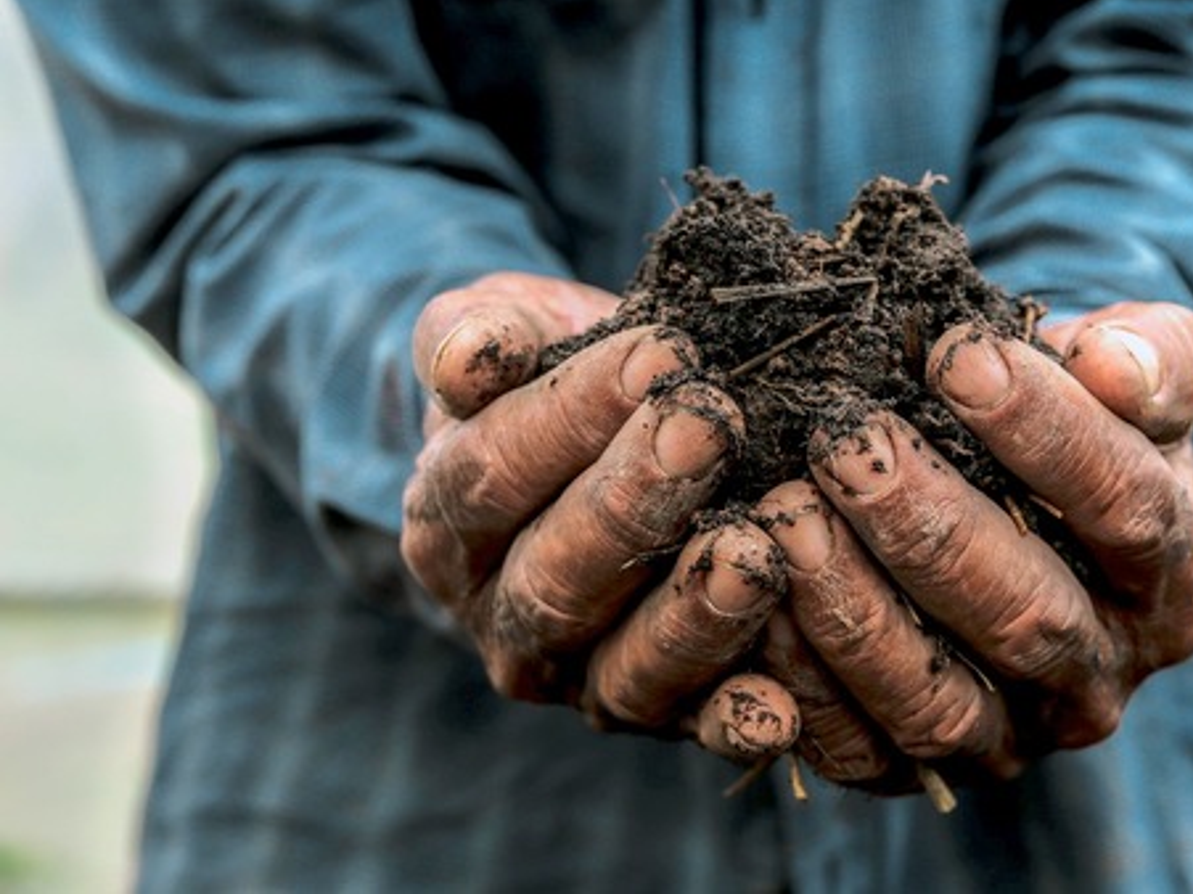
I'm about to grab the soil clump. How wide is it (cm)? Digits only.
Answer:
8.1
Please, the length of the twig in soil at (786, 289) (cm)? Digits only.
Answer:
3.1
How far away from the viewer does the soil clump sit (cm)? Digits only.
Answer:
53.8
